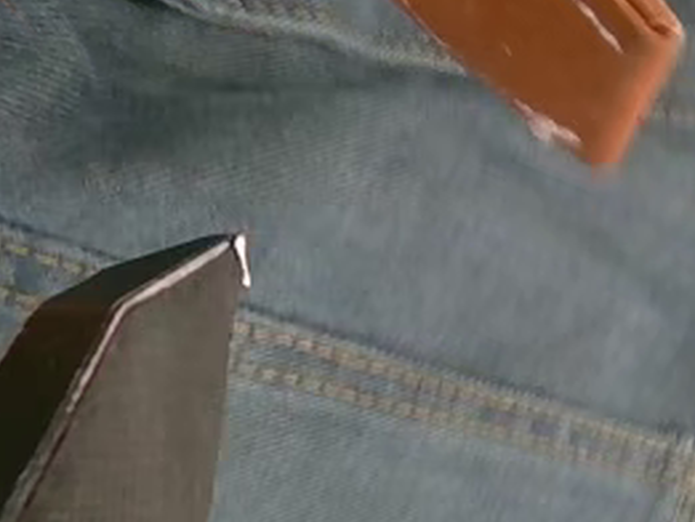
The surface at (x=592, y=264) vs the surface at (x=347, y=217), which is nearer the lens?
=> surface at (x=347, y=217)
Please compute the straight-line distance between the surface at (x=347, y=217) and the surface at (x=22, y=264). [mm] Roughly is fine. Digits only.
=> 56
which is deeper the surface at (x=139, y=435) or the surface at (x=272, y=371)
=> surface at (x=272, y=371)
Please tell me the depth of the surface at (x=595, y=406) as seen from the camera. [mm] Roughly is fine. Digits only.
=> 229
